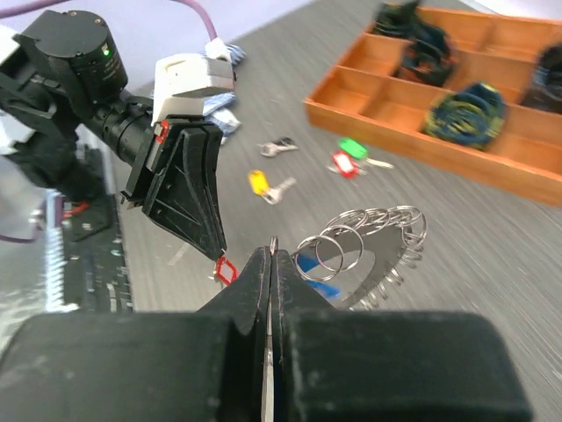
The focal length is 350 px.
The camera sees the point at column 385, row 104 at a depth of 20.9 in.
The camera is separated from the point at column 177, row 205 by 12.8 in.
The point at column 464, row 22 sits 21.1 in from the camera.
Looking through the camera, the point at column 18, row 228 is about 24.0 in away.
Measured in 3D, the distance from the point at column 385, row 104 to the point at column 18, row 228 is 26.2 in.
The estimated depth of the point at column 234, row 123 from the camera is 23.2 in.
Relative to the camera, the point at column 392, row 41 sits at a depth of 21.2 in.
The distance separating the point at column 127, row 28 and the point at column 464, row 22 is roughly 25.2 in.
